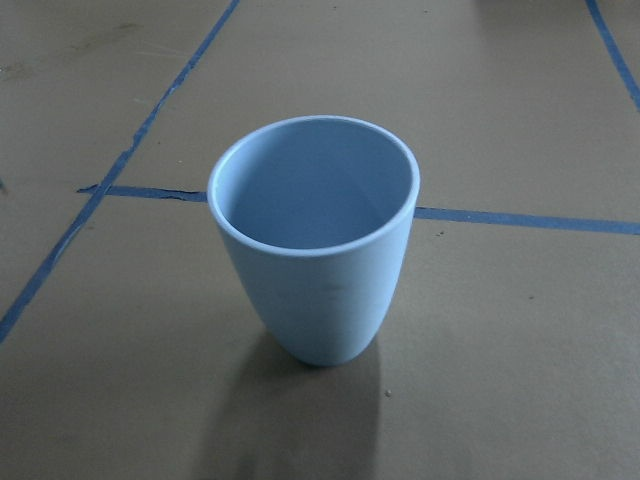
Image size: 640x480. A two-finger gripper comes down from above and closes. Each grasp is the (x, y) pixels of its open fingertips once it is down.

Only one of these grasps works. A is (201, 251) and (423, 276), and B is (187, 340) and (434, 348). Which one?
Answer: A

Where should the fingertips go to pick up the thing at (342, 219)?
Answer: [[206, 240], [427, 218]]

